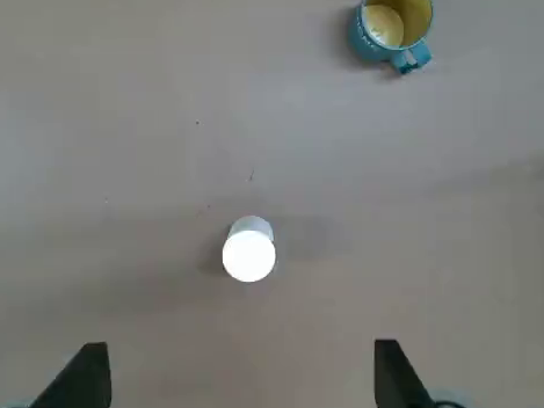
Now find how far pixel (27, 38) is from pixel (183, 96). Answer in m. Tell me briefly.
Answer: Somewhere around 0.215 meters.
Please tell me the depth of pixel (183, 96) as seen from the camera. Answer in m. Tell me briefly.
Answer: That's 0.578 meters.
What's the as-the-crow-flies distance from pixel (75, 53) to pixel (52, 282) in m? Tell me briefly.
Answer: The distance is about 0.306 meters.
For this image, determine the depth of pixel (485, 70). Answer in m. Tell me briefly.
Answer: 0.577 meters.
Give me the depth of pixel (75, 53). Answer in m. Tell me briefly.
Answer: Around 0.570 meters.
